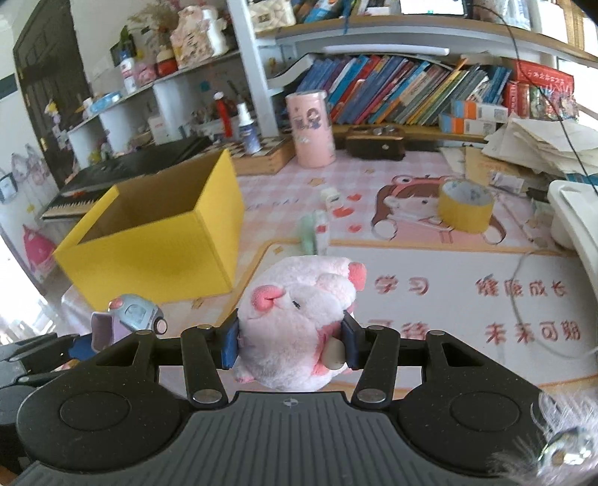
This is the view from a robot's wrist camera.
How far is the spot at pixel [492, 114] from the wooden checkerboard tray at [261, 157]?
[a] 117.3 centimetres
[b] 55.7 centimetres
b
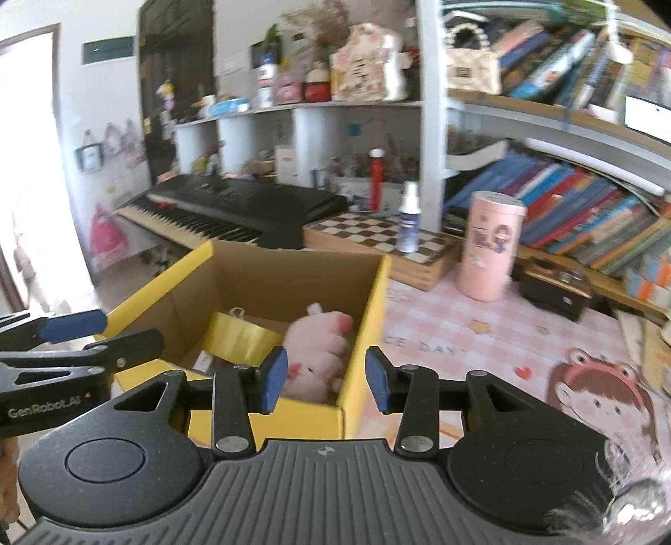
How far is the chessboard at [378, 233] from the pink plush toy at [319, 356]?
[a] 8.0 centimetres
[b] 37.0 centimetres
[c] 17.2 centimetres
b
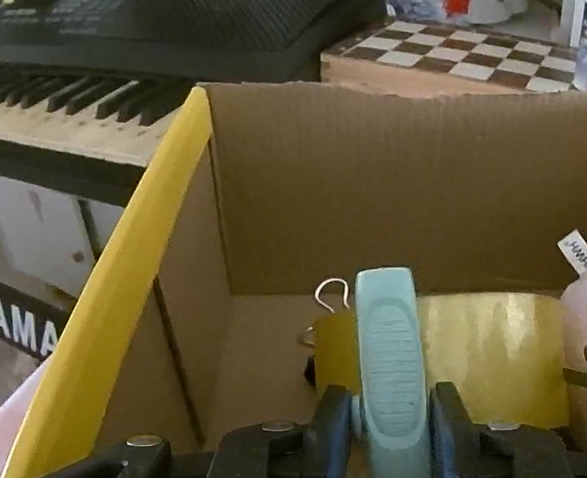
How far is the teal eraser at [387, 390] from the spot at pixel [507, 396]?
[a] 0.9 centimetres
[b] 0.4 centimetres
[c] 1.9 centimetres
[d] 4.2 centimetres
d
